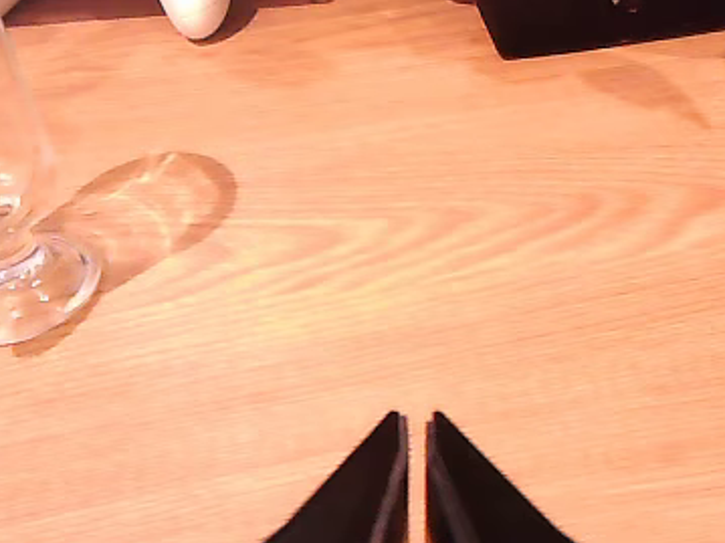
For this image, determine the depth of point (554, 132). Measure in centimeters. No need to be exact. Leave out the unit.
36
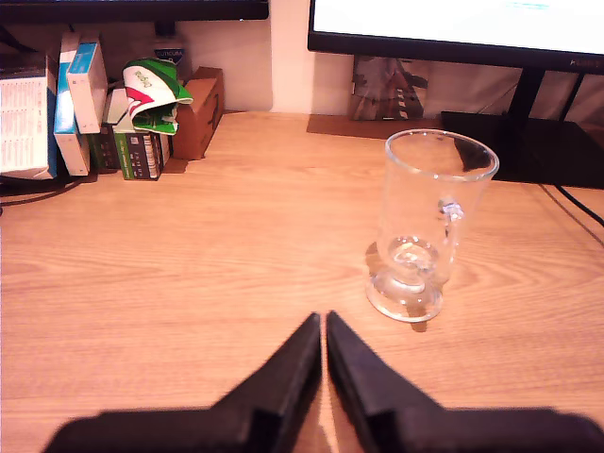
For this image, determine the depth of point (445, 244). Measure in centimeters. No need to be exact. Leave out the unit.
25
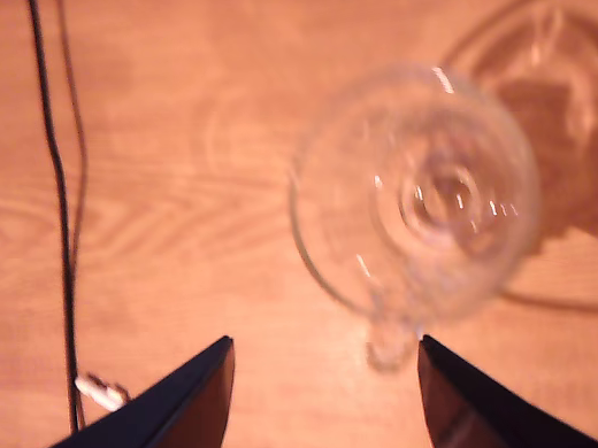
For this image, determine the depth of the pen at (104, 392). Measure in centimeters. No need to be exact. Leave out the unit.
31
